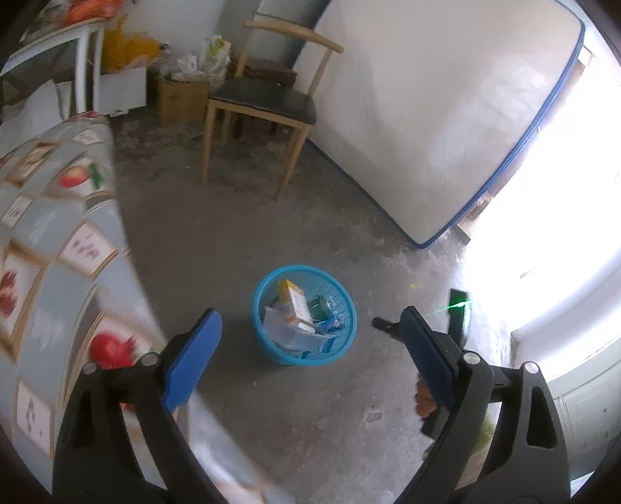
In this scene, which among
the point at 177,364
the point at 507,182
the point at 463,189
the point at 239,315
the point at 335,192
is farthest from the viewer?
the point at 507,182

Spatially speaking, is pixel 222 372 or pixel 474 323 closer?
pixel 222 372

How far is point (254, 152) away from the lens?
1.195 metres

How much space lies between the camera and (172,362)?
0.232ft

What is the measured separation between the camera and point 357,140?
4.041ft

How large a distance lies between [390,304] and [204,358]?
91.6 cm

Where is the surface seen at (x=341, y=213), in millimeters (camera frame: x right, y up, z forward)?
(149, 183, 1139)

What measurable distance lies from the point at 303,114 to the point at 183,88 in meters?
0.833

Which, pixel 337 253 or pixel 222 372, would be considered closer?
pixel 222 372

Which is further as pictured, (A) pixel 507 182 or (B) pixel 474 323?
(A) pixel 507 182

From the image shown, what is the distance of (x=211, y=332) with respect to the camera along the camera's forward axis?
0.338 feet

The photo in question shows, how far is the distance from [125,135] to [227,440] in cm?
148.5

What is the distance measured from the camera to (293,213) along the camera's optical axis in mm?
1019

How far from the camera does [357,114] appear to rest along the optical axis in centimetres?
116.3

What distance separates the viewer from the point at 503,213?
5.775ft

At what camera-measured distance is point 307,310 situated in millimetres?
571

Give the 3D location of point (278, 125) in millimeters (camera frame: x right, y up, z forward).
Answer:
(-220, 857, 1454)

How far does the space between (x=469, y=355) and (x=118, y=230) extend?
368 millimetres

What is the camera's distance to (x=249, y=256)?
81.6 cm

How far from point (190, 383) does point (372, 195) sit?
4.389ft

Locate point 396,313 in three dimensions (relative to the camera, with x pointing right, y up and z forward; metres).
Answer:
(0.344, -0.249, 0.897)

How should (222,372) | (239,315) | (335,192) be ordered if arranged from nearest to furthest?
(222,372) < (239,315) < (335,192)

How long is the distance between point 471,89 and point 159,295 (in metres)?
1.478
